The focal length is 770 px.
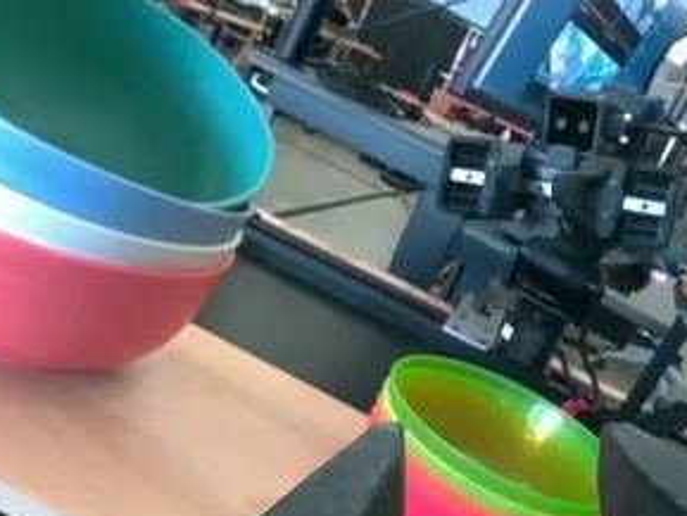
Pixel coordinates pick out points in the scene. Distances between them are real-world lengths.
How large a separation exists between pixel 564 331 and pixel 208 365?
0.44 m

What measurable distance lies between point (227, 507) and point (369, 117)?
89.8 centimetres

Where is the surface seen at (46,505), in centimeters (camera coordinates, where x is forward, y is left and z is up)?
(27.4, 10.2, -8.6)

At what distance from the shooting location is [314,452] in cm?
37.4

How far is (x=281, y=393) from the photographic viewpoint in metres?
0.42

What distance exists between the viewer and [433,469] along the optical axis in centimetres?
28.9

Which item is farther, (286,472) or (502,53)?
(502,53)

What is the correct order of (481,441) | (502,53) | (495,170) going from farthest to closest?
(502,53), (495,170), (481,441)

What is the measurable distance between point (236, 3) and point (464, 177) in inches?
196.38

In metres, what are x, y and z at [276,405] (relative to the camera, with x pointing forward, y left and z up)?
(0.405, 0.034, -0.077)

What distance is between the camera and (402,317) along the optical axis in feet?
2.48

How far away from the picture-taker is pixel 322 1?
1294 mm

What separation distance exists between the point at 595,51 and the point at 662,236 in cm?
75.0

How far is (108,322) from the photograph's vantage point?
33.0 cm

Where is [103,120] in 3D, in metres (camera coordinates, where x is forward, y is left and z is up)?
(0.406, 0.118, 0.068)

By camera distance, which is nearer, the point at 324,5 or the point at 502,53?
the point at 502,53

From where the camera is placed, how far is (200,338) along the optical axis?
445mm

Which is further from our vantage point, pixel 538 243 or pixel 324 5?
pixel 324 5

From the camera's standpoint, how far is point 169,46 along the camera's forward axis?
1.365ft

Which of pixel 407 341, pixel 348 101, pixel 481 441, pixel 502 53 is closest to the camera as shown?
pixel 481 441

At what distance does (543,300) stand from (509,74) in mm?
403

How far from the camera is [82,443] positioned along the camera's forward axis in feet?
1.03

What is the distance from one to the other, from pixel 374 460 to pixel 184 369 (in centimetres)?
32.7
